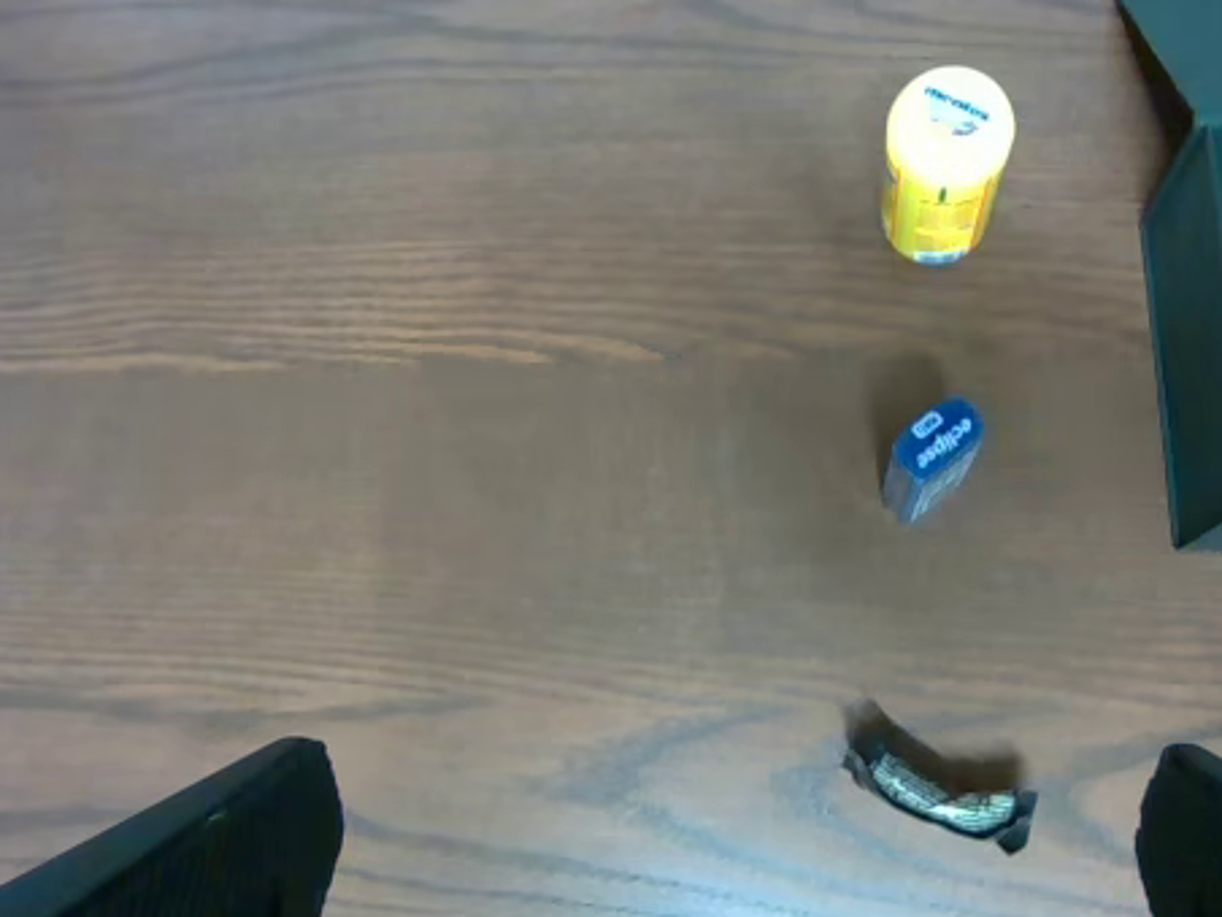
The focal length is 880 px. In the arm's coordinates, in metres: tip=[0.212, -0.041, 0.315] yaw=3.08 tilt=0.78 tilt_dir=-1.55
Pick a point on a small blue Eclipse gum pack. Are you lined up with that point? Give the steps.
Small blue Eclipse gum pack: pixel (936, 447)
Going straight down, the gripper lands at: (787, 777)
Error right in the image ≈ 0.065 m
Error up in the image ≈ 0.129 m
Image right, in the arm's axes = (cos(yaw), sin(yaw)) = (cos(3.08), sin(3.08)) = (-0.998, 0.062)
Image up, in the arm's axes = (-sin(yaw), cos(yaw)) = (-0.062, -0.998)
Move = error right · image right + error up · image up = 0.065 · (-0.998, 0.062) + 0.129 · (-0.062, -0.998) = (-0.073, -0.125) m
Target = tip + move = (0.212, -0.041) + (-0.073, -0.125) = (0.139, -0.166) m
Length of the move = √((-0.073)² + (-0.125)²) = 0.145 m
Lined up (within 0.02 m)? 0.145 ≥ 0.02, so no
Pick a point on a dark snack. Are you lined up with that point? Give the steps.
Dark snack: pixel (961, 793)
Going straight down, the gripper lands at: (787, 777)
Error right in the image ≈ 0.073 m
Error up in the image ≈ -0.005 m
Image right, in the arm's axes = (cos(yaw), sin(yaw)) = (cos(3.08), sin(3.08)) = (-0.998, 0.062)
Image up, in the arm's axes = (-sin(yaw), cos(yaw)) = (-0.062, -0.998)
Move = error right · image right + error up · image up = 0.073 · (-0.998, 0.062) + (-0.005) · (-0.062, -0.998) = (-0.073, 0.010) m
Target = tip + move = (0.212, -0.041) + (-0.073, 0.010) = (0.139, -0.031) m
Length of the move = √((-0.073)² + 0.010²) = 0.074 m
Lined up (within 0.02 m)? 0.074 ≥ 0.02, so no
